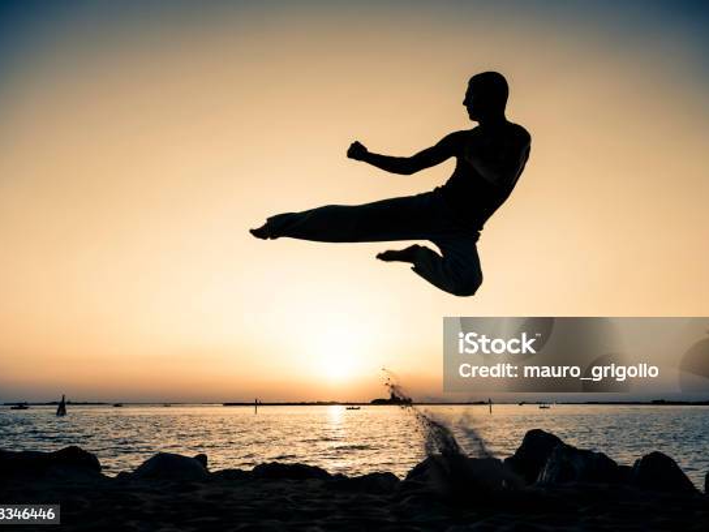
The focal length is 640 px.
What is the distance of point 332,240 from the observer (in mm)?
5667

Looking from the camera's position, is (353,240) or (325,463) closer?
(353,240)

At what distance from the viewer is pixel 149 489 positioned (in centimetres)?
906

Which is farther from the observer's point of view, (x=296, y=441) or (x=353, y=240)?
(x=296, y=441)

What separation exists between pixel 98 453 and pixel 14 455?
27.0 metres

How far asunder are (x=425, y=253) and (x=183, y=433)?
60.9m

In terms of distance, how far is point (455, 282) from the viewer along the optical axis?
528 centimetres

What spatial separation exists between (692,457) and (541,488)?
1267 inches

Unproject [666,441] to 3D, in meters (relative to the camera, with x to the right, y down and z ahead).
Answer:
(23.83, 13.37, 48.26)

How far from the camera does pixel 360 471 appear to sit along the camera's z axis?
28083 mm

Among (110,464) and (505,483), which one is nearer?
(505,483)

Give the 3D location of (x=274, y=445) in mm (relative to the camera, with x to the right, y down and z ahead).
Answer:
(-5763, 12900, 46298)

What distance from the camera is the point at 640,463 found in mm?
12689

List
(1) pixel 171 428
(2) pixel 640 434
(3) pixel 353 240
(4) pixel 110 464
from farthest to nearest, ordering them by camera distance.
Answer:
(1) pixel 171 428
(2) pixel 640 434
(4) pixel 110 464
(3) pixel 353 240

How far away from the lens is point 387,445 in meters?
47.0

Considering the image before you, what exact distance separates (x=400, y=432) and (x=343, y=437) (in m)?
11.9

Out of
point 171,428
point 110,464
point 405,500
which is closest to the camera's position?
point 405,500

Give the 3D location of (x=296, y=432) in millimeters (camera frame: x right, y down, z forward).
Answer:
(-6359, 18249, 70573)

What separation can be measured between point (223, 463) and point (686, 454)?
26731 millimetres

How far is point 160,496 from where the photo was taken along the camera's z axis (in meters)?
8.55

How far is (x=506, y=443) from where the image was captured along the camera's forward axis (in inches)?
1822

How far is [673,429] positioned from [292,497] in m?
70.5

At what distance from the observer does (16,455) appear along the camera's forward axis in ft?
36.5
